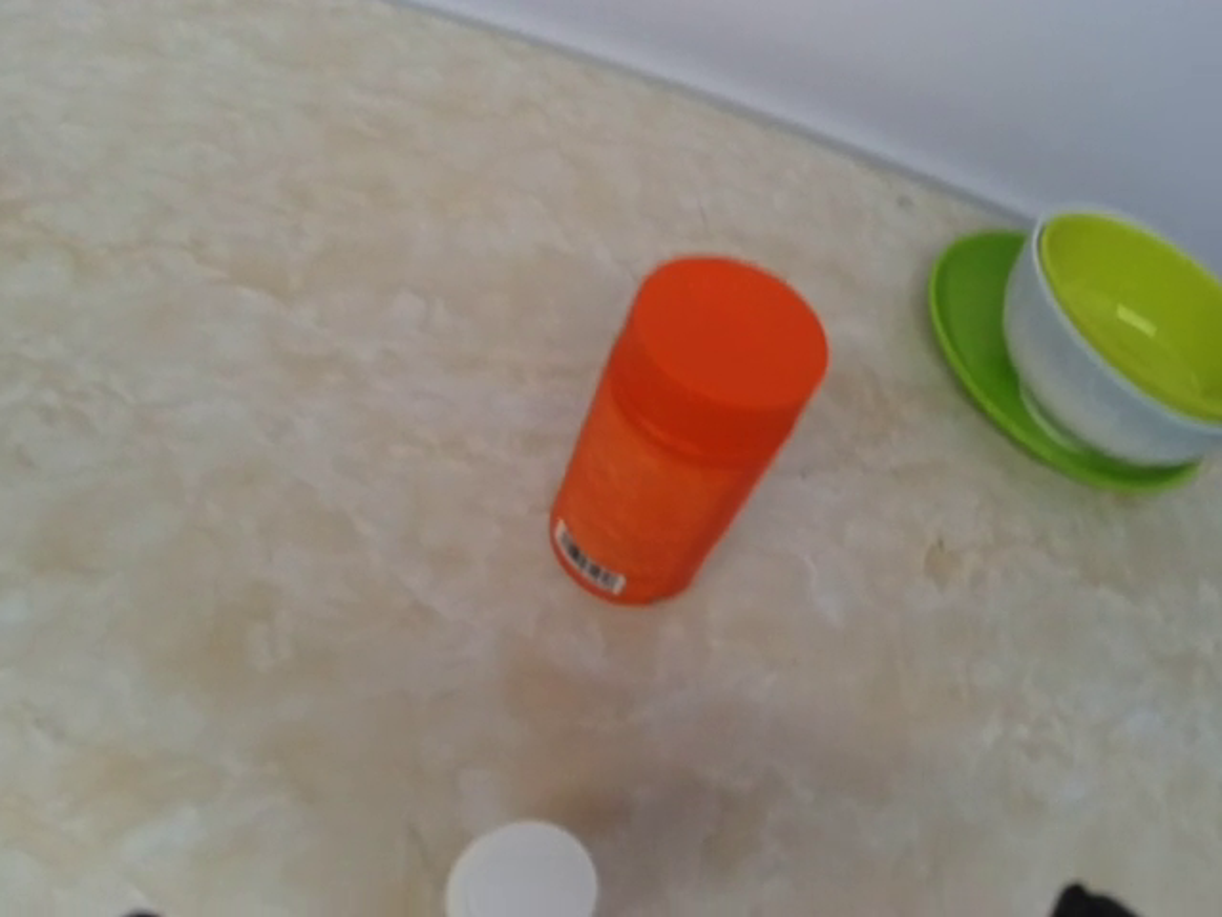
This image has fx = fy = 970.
The horizontal direction the white cap at x=527, y=868 must move in the image to reach the red-orange bottle is right.
Along the image's vertical axis, the red-orange bottle is displaced from the white cap at x=527, y=868 in this direction: up.
